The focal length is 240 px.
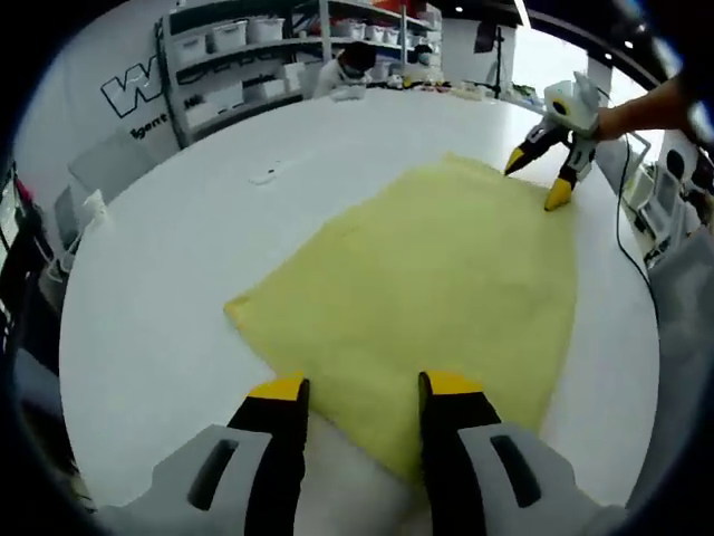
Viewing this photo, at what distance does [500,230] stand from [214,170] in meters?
0.464

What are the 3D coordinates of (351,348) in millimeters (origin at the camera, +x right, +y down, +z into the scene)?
(-6, 49, 137)

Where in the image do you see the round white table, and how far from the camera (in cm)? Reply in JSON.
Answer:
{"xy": [167, 289], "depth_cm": 17.6}

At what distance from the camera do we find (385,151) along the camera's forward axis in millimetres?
341

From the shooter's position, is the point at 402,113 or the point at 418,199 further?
the point at 402,113

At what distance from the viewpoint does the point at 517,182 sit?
0.272 metres

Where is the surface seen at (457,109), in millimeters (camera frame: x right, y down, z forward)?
(342, -556, 654)

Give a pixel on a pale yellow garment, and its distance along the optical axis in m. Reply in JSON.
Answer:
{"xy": [434, 279], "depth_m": 0.169}

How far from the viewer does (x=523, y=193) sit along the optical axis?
256 mm

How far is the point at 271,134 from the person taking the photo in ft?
1.545

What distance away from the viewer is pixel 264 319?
0.498 ft

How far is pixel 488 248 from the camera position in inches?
7.48

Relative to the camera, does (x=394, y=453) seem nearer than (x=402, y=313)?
Yes

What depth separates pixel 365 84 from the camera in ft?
4.221

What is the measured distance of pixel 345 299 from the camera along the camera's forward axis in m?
0.161

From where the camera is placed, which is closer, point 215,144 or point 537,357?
point 537,357

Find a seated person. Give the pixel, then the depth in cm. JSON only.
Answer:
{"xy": [357, 63], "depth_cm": 105.4}

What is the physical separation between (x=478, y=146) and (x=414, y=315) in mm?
397

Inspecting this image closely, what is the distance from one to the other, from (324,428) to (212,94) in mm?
2308

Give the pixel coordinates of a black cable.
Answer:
(620, 237)

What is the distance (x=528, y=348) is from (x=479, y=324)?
44mm
